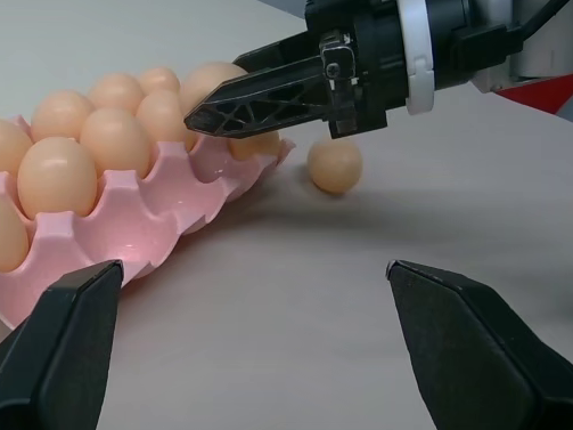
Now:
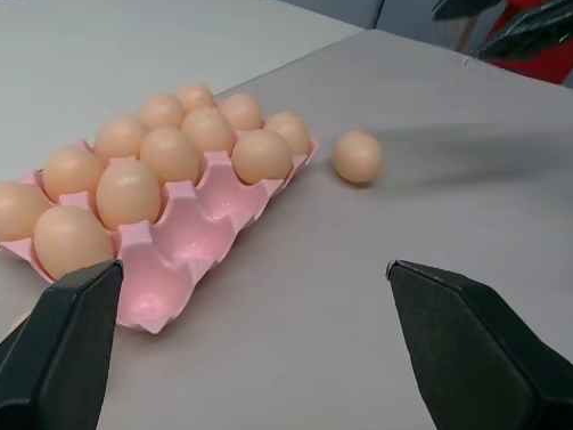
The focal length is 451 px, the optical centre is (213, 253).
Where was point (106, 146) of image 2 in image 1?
[43, 124]
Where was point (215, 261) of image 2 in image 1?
[151, 265]
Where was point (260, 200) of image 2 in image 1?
[215, 200]
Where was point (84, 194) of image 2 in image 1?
[3, 175]
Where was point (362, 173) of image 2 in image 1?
[339, 183]
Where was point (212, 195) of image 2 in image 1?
[161, 190]
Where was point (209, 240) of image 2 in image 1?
[148, 241]
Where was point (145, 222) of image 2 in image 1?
[68, 213]
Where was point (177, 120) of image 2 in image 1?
[132, 104]
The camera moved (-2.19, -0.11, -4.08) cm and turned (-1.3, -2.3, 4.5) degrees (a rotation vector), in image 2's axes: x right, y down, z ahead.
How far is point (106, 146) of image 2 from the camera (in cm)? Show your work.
In image 1: (43, 124)
Lens distortion: small
Corrected for the turn = (43, 124) rotated by (1.3, 2.3, -4.5) degrees = (53, 128)
Disparity in x = 53 - 106 = -53 px
Pixels from centre = 53 - 213 = -160 px
Depth = (focal length · move right - pixels from centre · move ahead) / disparity = (451 · (-2.19) - (-160) · (-4.08)) / (-53) = (-987.69 - 652.8) / (-53) = -1640.49 / (-53) = 31.0 cm
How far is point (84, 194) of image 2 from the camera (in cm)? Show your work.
In image 1: (3, 175)
Lens distortion: small
Corrected for the turn = (3, 175) rotated by (1.3, 2.3, -4.5) degrees = (18, 182)
Disparity in x = 18 - 84 = -66 px
Pixels from centre = 18 - 213 = -195 px
Depth = (focal length · move right - pixels from centre · move ahead) / disparity = (451 · (-2.19) - (-195) · (-4.08)) / (-66) = (-987.69 - 795.6) / (-66) = -1783.29 / (-66) = 27.0 cm
